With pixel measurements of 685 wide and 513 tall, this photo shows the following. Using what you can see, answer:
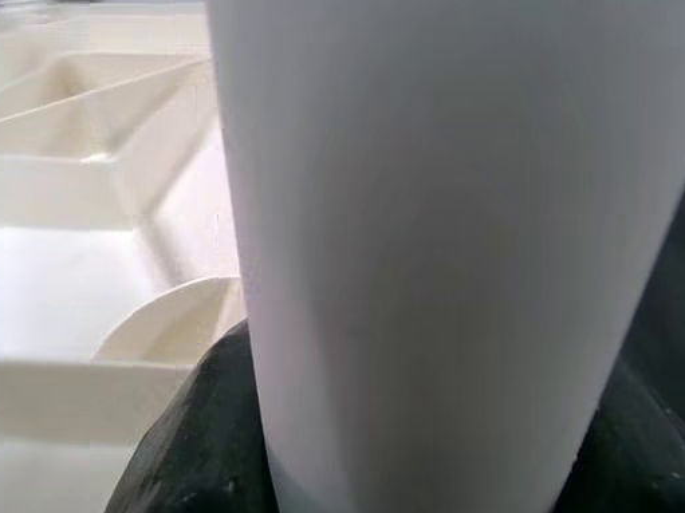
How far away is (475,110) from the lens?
0.048 metres

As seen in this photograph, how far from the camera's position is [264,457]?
0.060 metres

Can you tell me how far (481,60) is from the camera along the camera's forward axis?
0.046 m

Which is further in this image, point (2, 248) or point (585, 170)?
point (2, 248)

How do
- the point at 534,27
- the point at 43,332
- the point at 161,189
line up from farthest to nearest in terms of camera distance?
the point at 161,189 > the point at 43,332 > the point at 534,27

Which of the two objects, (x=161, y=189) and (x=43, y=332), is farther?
(x=161, y=189)

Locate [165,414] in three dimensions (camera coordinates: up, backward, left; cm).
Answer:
(-1.9, -6.4, 2.1)

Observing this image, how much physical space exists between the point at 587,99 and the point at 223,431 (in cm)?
4.9

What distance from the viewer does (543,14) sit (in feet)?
0.145

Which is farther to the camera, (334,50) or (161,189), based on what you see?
(161,189)

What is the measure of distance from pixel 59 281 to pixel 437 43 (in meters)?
0.191

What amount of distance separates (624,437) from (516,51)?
4.1cm

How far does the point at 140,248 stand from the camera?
0.216 metres

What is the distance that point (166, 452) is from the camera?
0.057 metres

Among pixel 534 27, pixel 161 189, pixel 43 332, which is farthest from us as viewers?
pixel 161 189

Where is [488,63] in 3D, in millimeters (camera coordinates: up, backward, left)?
(16, -46, -12)

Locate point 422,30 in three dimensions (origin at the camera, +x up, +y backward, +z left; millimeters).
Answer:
(19, -46, -7)

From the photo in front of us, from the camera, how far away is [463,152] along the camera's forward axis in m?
0.049

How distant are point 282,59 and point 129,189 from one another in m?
0.216

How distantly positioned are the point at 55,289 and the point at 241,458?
0.547ft

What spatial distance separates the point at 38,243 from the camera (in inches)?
8.46

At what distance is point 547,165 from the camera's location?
5.0 cm
